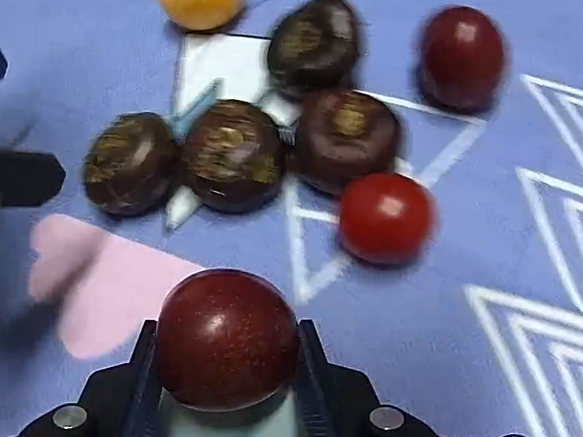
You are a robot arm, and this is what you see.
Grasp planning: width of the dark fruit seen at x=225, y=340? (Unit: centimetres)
about 3.4 cm

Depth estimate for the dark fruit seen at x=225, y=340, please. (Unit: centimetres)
about 9.7 cm

